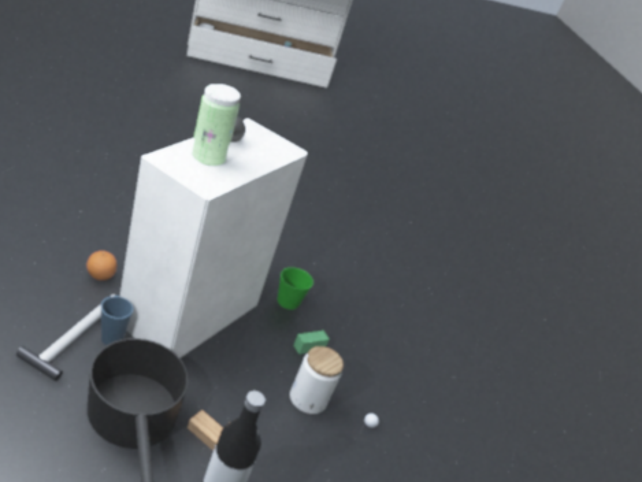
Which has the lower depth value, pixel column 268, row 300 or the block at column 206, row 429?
The block at column 206, row 429
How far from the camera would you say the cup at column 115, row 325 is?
1.40 m
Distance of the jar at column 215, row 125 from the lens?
1.25 m
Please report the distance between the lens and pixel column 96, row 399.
1.21 m
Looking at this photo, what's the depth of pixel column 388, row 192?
2.45 m
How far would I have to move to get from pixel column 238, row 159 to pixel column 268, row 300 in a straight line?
0.52 m
